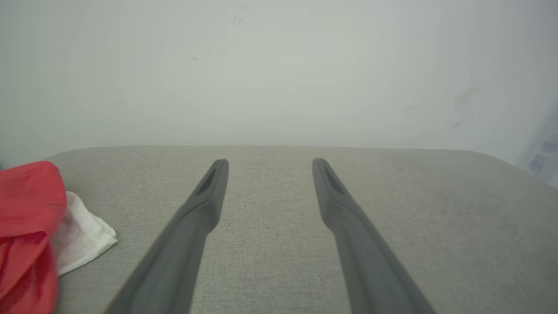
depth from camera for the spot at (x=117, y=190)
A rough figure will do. Along the camera's viewing axis, the spot at (x=117, y=190) is 30 centimetres out.
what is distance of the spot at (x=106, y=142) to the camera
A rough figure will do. The range from the camera to the spot at (x=106, y=142) is 60 centimetres.
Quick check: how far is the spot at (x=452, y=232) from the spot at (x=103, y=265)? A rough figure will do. Straight-line distance, the spot at (x=452, y=232) to the spot at (x=103, y=265): 42 centimetres.
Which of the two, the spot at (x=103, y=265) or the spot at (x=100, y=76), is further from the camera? Of the spot at (x=103, y=265) and the spot at (x=100, y=76), the one farther from the camera is the spot at (x=100, y=76).
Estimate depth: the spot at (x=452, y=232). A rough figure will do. From the viewpoint of this photo, the spot at (x=452, y=232) is 27 centimetres away.
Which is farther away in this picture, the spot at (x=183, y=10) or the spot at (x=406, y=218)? Ranking the spot at (x=183, y=10) and the spot at (x=406, y=218) by depth, the farther comes out as the spot at (x=183, y=10).
